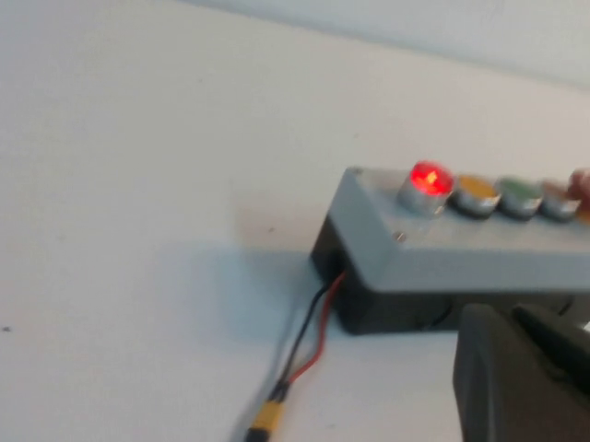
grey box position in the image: (443, 262)
